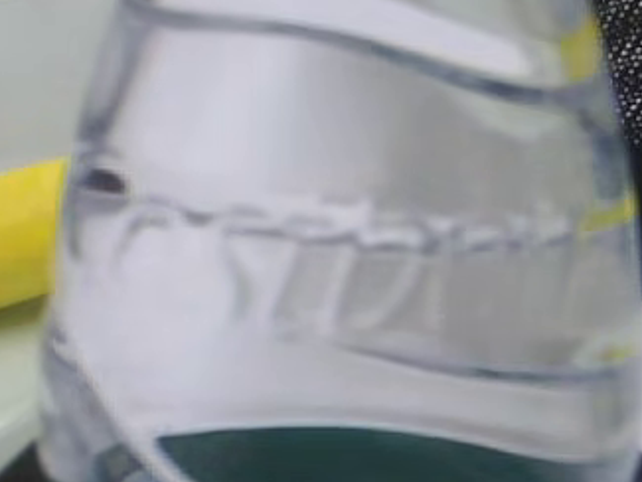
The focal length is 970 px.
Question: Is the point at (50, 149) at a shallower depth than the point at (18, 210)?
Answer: No.

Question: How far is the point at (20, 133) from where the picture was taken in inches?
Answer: 12.8

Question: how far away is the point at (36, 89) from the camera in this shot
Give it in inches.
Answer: 12.8

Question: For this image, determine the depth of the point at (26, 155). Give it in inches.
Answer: 12.8

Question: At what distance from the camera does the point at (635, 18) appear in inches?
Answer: 9.7

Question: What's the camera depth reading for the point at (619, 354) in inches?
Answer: 10.0

